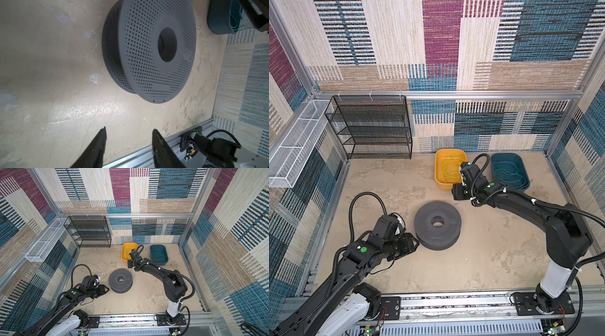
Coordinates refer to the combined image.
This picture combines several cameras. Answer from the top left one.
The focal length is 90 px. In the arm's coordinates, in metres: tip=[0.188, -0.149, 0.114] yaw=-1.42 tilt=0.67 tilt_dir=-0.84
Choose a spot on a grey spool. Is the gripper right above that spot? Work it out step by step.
Grey spool: pixel (145, 58)
Going straight down, the gripper lands at: (98, 104)
Offset right in the image ≈ 0.053 m
Offset up in the image ≈ 0.077 m
Image right, in the arm's axes = (cos(yaw), sin(yaw)) = (cos(-1.42), sin(-1.42)) = (0.150, -0.989)
Image up, in the arm's axes = (-sin(yaw), cos(yaw)) = (0.989, 0.150)
Move = offset right · image right + offset up · image up = 0.053 · (0.150, -0.989) + 0.077 · (0.989, 0.150) = (0.084, -0.041) m
New position = tip + move = (0.188, -0.149) + (0.084, -0.041) = (0.272, -0.190) m
Distance to move = √(0.084² + (-0.041)²) = 0.093 m
Lined up (within 0.02 m)? 0.093 ≥ 0.02, so no
